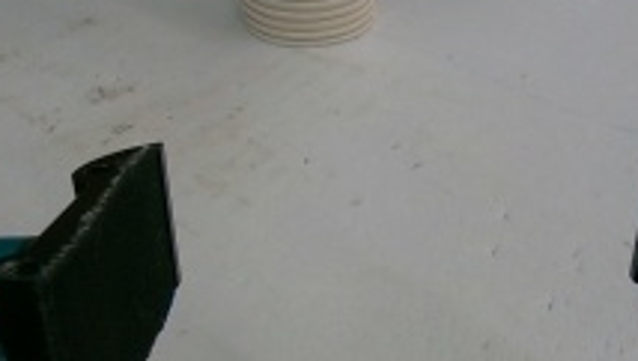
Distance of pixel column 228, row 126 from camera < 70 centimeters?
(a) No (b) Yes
b
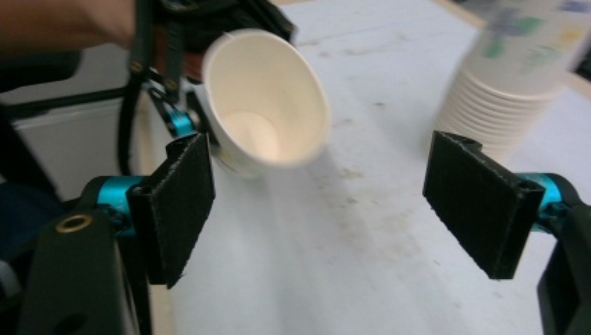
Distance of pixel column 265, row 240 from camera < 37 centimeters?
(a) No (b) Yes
b
